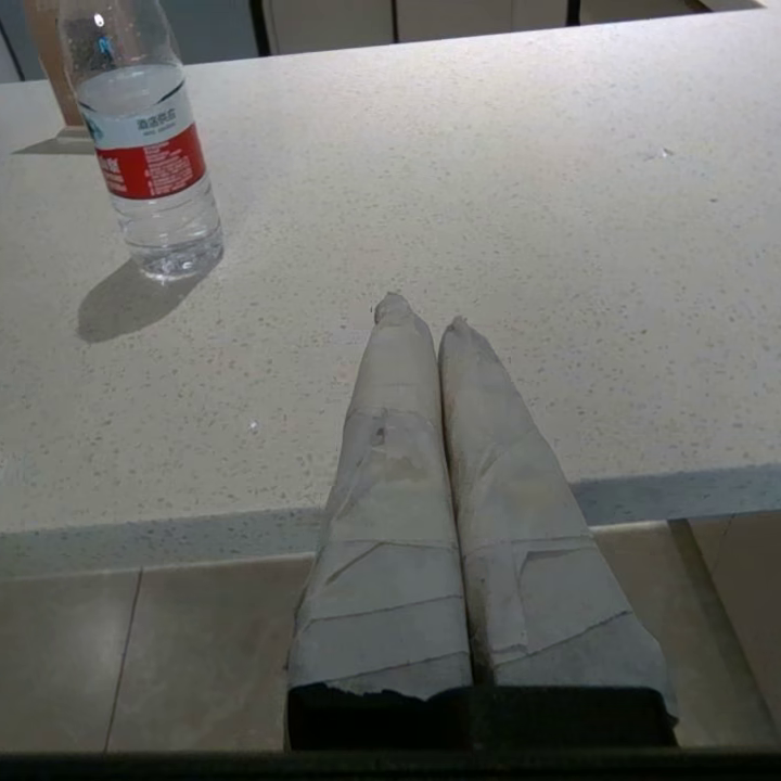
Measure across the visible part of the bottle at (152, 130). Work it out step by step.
Real size: about 6.0 cm
Opposite edges: (94, 147), (193, 119)
Size in pixels = sqrt((193 - 94)^2 + (147 - 119)^2) = 103 px
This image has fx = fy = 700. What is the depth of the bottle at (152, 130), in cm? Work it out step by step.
Depth = focal length * real size / size in pixels = 700 * 6.0 / 103 = 40.8 cm
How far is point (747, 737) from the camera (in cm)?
103.8
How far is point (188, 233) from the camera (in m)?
0.450
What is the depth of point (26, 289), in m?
0.473
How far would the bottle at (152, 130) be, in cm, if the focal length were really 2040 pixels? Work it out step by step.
Depth = focal length * real size / size in pixels = 2040 * 6.0 / 103 = 118.8 cm
